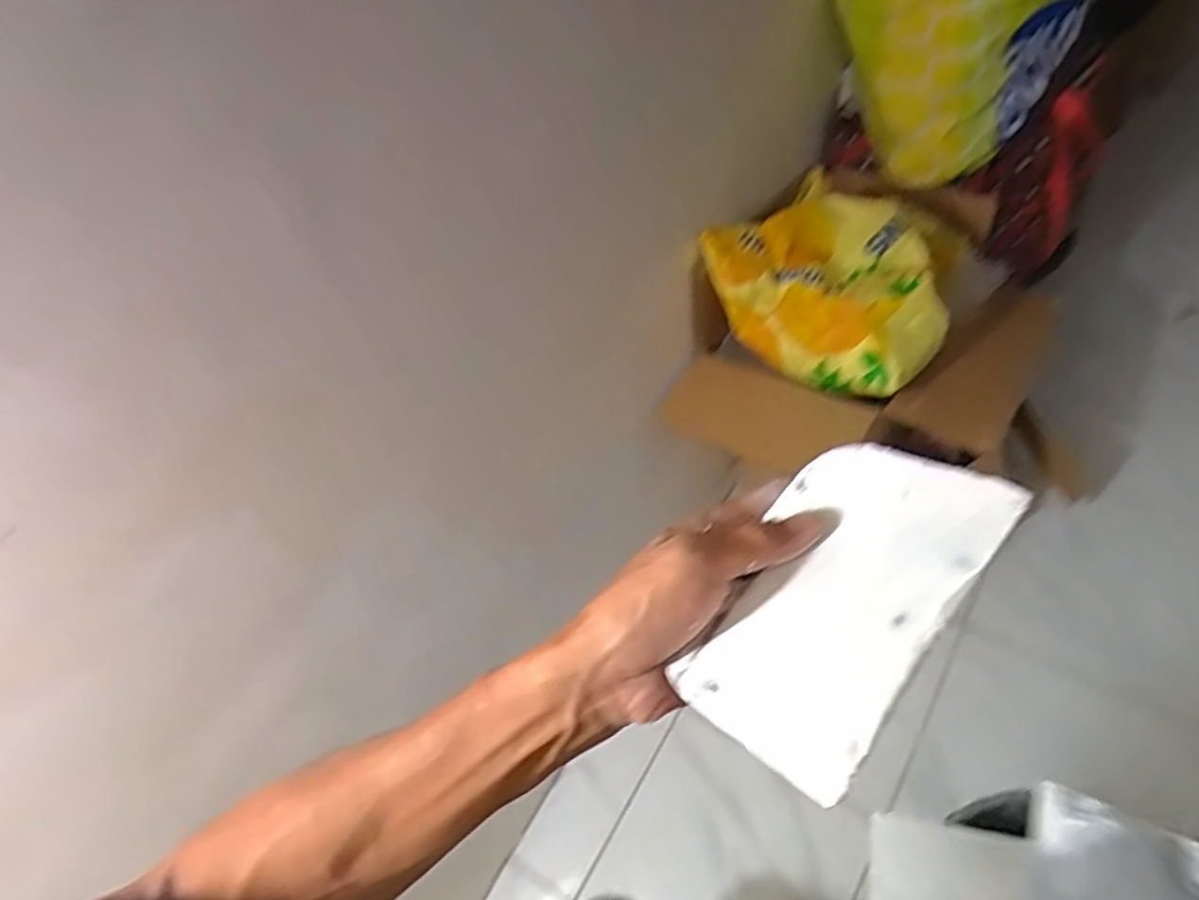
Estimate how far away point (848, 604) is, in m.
0.287
